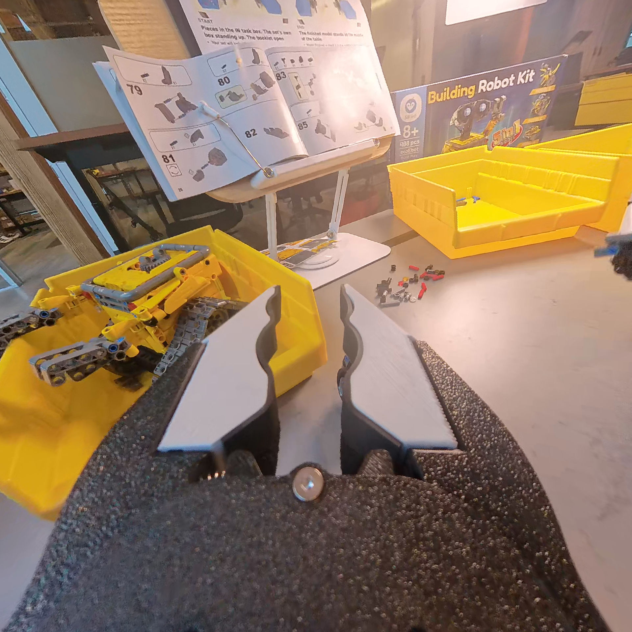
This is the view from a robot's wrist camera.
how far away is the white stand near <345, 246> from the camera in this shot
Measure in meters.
about 0.505m
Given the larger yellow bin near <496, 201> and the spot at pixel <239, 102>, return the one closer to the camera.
the spot at pixel <239, 102>
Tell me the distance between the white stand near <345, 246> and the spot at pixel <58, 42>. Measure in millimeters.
about 3785mm
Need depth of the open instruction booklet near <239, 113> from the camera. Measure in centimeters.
about 29.5cm
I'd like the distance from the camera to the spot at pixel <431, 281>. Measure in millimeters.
about 368mm
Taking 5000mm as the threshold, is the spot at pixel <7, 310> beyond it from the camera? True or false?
false
